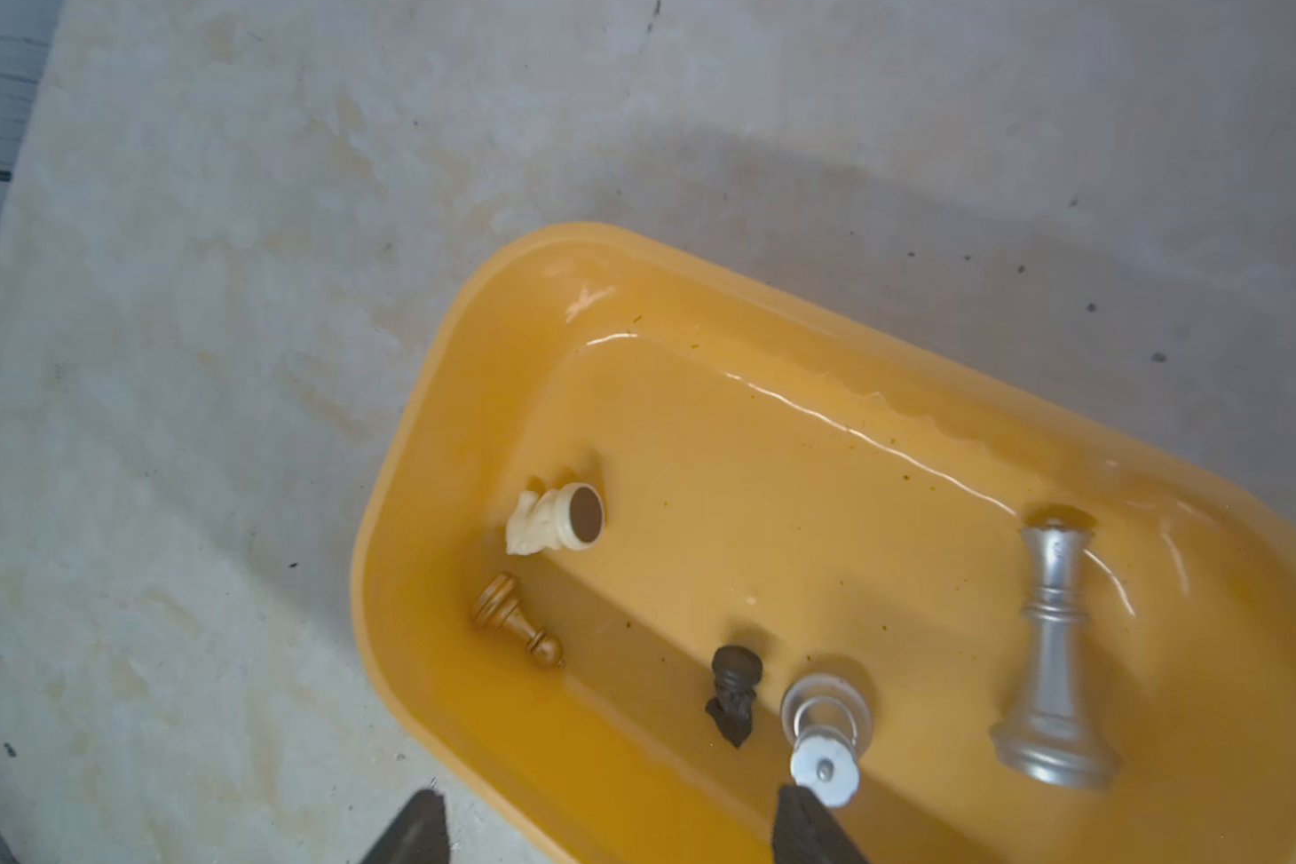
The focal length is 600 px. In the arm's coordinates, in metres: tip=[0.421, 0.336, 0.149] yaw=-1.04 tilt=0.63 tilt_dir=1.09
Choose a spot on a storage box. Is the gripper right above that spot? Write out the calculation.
Storage box: at (692, 328)
Where the gripper would land: (748, 621)
Error right in the image ≈ -0.020 m
Error up in the image ≈ 0.102 m
Image right, in the arm's axes = (cos(yaw), sin(yaw)) = (cos(-1.04), sin(-1.04)) = (0.506, -0.862)
Image up, in the arm's axes = (-sin(yaw), cos(yaw)) = (0.862, 0.506)
Move = error right × image right + error up × image up = -0.020 × (0.506, -0.862) + 0.102 × (0.862, 0.506) = (0.078, 0.069) m
Goal = tip + move = (0.421, 0.336) + (0.078, 0.069) = (0.499, 0.405) m
Length of the move = √(0.078² + 0.069²) = 0.104 m
Lined up (within 0.02 m)? 0.104 ≥ 0.02, so no
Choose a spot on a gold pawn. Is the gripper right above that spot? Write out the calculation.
Gold pawn: at (511, 617)
Where the gripper would land: (748, 621)
Error right in the image ≈ -0.093 m
Error up in the image ≈ -0.004 m
Image right, in the arm's axes = (cos(yaw), sin(yaw)) = (cos(-1.04), sin(-1.04)) = (0.506, -0.862)
Image up, in the arm's axes = (-sin(yaw), cos(yaw)) = (0.862, 0.506)
Move = error right × image right + error up × image up = -0.093 × (0.506, -0.862) + (-0.004) × (0.862, 0.506) = (-0.051, 0.078) m
Goal = tip + move = (0.421, 0.336) + (-0.051, 0.078) = (0.370, 0.414) m
Length of the move = √((-0.051)² + 0.078²) = 0.093 m
Lined up (within 0.02 m)? 0.093 ≥ 0.02, so no
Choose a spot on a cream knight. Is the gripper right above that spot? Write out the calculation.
Cream knight: at (553, 520)
Where the gripper would land: (748, 621)
Error right in the image ≈ -0.070 m
Error up in the image ≈ 0.033 m
Image right, in the arm's axes = (cos(yaw), sin(yaw)) = (cos(-1.04), sin(-1.04)) = (0.506, -0.862)
Image up, in the arm's axes = (-sin(yaw), cos(yaw)) = (0.862, 0.506)
Move = error right × image right + error up × image up = -0.070 × (0.506, -0.862) + 0.033 × (0.862, 0.506) = (-0.007, 0.077) m
Goal = tip + move = (0.421, 0.336) + (-0.007, 0.077) = (0.414, 0.413) m
Length of the move = √((-0.007)² + 0.077²) = 0.077 m
Lined up (within 0.02 m)? 0.077 ≥ 0.02, so no
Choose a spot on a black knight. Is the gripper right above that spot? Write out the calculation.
Black knight: at (734, 693)
Where the gripper would land: (748, 621)
Error right in the image ≈ -0.003 m
Error up in the image ≈ -0.021 m
Image right, in the arm's axes = (cos(yaw), sin(yaw)) = (cos(-1.04), sin(-1.04)) = (0.506, -0.862)
Image up, in the arm's axes = (-sin(yaw), cos(yaw)) = (0.862, 0.506)
Move = error right × image right + error up × image up = -0.003 × (0.506, -0.862) + (-0.021) × (0.862, 0.506) = (-0.020, -0.008) m
Goal = tip + move = (0.421, 0.336) + (-0.020, -0.008) = (0.401, 0.328) m
Length of the move = √((-0.020)² + (-0.008)²) = 0.022 m
Lined up (within 0.02 m)? 0.022 ≥ 0.02, so no
